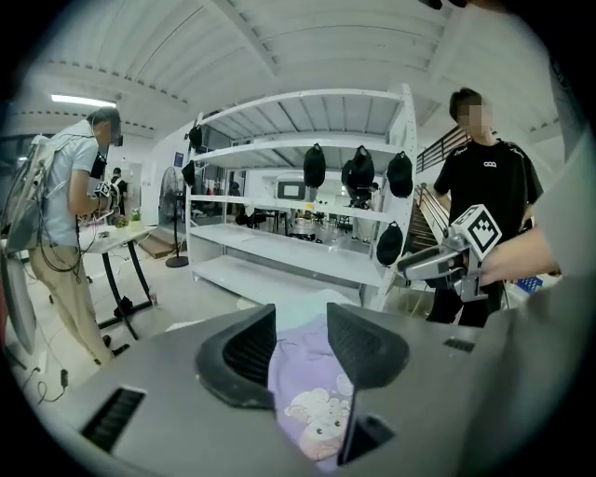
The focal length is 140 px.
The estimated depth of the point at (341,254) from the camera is 1251 millimeters.
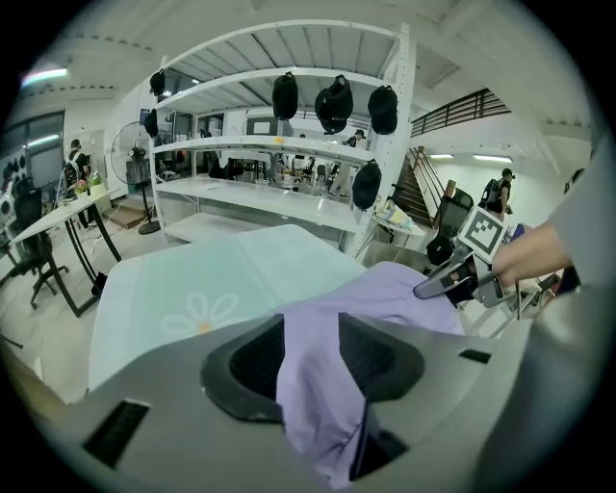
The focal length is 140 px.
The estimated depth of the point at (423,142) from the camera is 3515 millimeters.
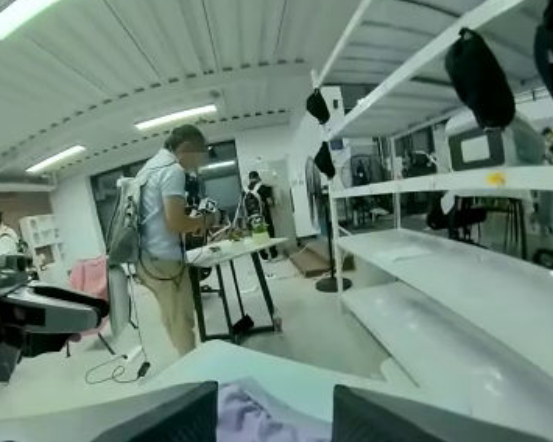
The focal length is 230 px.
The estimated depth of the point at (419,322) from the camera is 1234 millimeters.
